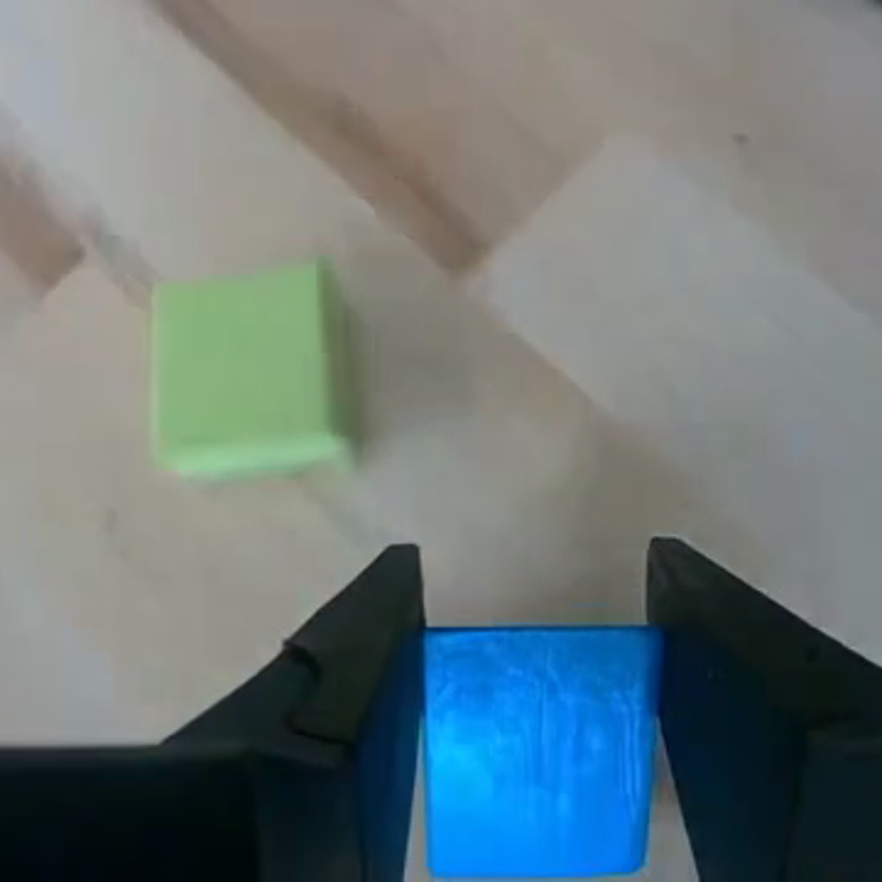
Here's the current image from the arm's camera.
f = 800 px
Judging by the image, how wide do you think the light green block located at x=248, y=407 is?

30mm

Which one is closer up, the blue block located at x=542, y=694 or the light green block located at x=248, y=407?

The blue block

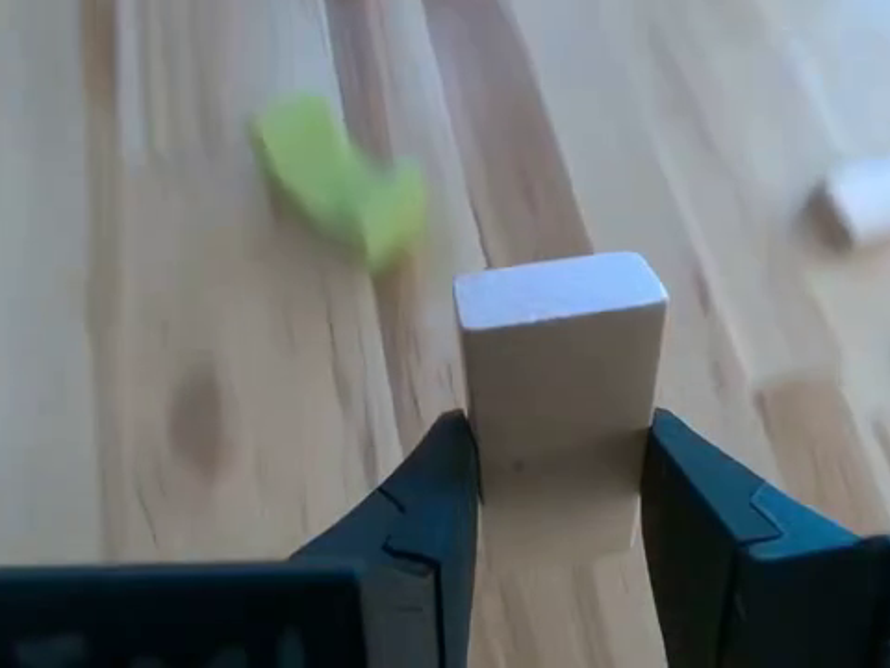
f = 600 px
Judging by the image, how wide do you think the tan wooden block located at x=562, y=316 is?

28mm

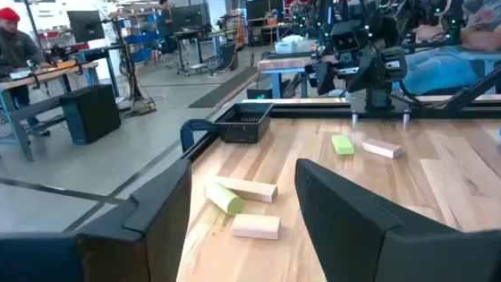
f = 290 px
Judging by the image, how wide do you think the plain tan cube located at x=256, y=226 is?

28mm

